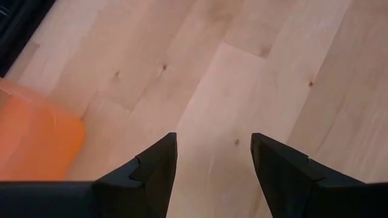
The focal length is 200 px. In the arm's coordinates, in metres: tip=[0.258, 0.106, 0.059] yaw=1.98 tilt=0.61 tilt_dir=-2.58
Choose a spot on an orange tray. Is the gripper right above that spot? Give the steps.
Orange tray: at (33, 136)
Where the gripper would land: (215, 151)
Error right in the image ~ -0.127 m
Error up in the image ~ 0.007 m
Image right, in the arm's axes = (cos(yaw), sin(yaw)) = (cos(1.98), sin(1.98)) = (-0.398, 0.917)
Image up, in the arm's axes = (-sin(yaw), cos(yaw)) = (-0.917, -0.398)
Move = error right * image right + error up * image up = -0.127 * (-0.398, 0.917) + 0.007 * (-0.917, -0.398) = (0.044, -0.119) m
New position = tip + move = (0.258, 0.106) + (0.044, -0.119) = (0.302, -0.013) m
Distance to move = sqrt(0.044**2 + (-0.119)**2) = 0.127 m
Lined up (within 0.02 m)? 0.127 >= 0.02, so no
